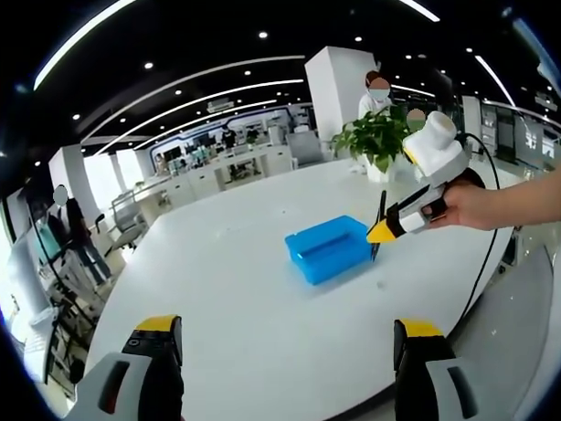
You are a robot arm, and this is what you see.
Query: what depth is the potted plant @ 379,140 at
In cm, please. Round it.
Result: about 59 cm
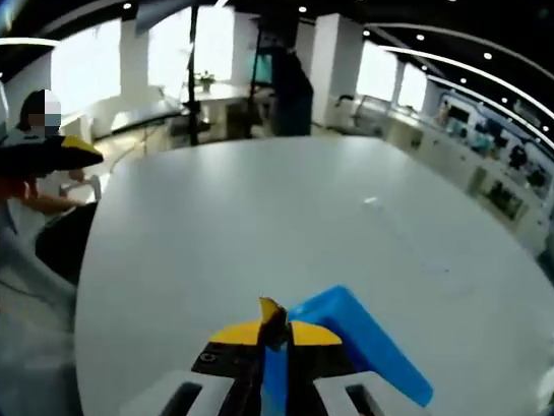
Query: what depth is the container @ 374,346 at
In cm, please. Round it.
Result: about 17 cm
